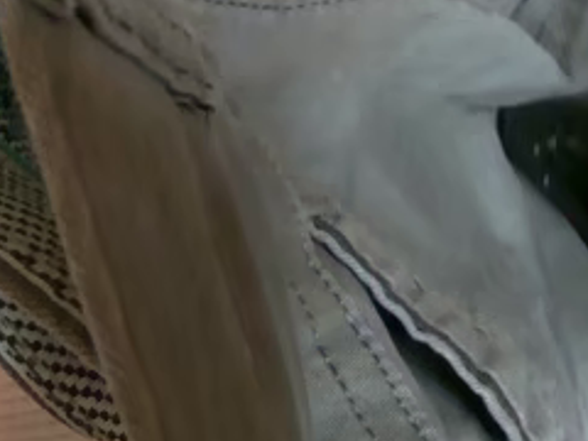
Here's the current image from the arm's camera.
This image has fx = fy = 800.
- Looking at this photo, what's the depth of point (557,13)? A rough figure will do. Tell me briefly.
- Point (557,13) sits 25 centimetres from the camera.
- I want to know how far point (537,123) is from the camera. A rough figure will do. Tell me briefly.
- Point (537,123) has a depth from the camera of 23 centimetres.
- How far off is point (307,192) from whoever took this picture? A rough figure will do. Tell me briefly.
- The picture puts point (307,192) at a depth of 22 centimetres.
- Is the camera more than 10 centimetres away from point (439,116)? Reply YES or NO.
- YES.
